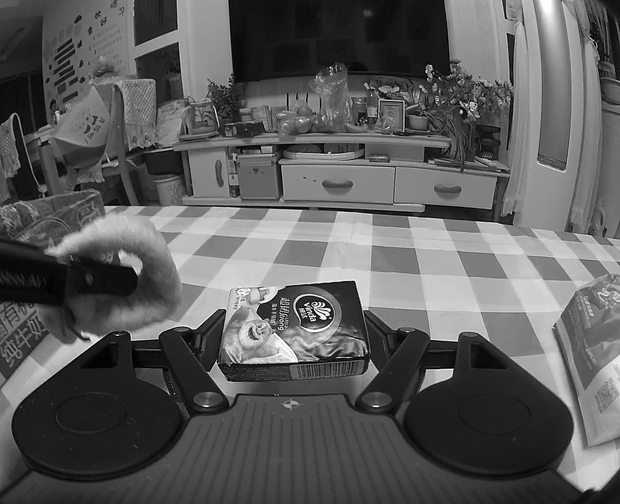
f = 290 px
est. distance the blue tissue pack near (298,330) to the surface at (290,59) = 151.8 centimeters.
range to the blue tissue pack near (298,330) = 11.6 centimeters.
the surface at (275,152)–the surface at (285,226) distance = 98.8 centimeters.
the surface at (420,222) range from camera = 37.7 centimeters.
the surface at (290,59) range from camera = 126.0 centimeters.
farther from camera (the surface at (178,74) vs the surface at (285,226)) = The surface at (178,74).
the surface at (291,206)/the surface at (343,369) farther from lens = The surface at (291,206).
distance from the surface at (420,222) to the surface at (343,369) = 32.2 centimeters.
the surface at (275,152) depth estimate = 128.5 centimeters.
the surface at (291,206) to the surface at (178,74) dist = 113.4 centimeters.
